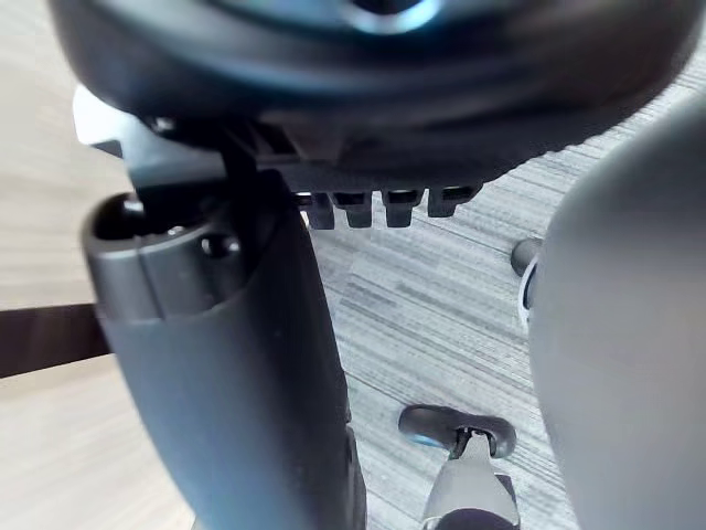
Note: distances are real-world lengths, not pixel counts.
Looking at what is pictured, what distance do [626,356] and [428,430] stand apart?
0.489 meters

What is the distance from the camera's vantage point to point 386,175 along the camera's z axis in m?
0.069

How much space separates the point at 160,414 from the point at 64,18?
54 mm

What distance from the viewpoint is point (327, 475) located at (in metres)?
0.064

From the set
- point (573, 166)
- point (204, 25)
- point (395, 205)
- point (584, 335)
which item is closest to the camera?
point (204, 25)

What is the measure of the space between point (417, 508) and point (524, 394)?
285 millimetres

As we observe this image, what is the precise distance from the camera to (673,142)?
14.7cm

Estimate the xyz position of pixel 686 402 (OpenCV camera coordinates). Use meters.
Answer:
(0.119, 0.048, 0.118)

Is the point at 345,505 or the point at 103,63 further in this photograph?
the point at 345,505

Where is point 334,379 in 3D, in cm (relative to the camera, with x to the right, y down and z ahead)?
(-0.6, 2.4, 7.4)

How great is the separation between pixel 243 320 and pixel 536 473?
668 millimetres

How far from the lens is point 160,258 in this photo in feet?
0.146

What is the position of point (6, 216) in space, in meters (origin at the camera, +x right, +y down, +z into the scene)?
(-0.253, -0.039, 0.231)

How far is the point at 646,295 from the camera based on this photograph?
0.138 metres

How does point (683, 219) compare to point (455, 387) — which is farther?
point (455, 387)

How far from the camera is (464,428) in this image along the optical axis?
0.557m

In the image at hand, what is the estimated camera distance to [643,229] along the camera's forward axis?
0.145m

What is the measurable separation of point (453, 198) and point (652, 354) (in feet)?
0.348

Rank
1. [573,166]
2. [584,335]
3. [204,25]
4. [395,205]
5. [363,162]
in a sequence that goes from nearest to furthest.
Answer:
[204,25] < [363,162] < [395,205] < [584,335] < [573,166]

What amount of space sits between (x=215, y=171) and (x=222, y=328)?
0.93 inches

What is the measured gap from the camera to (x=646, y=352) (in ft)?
0.439

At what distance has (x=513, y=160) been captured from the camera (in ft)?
0.215

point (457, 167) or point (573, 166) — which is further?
point (573, 166)
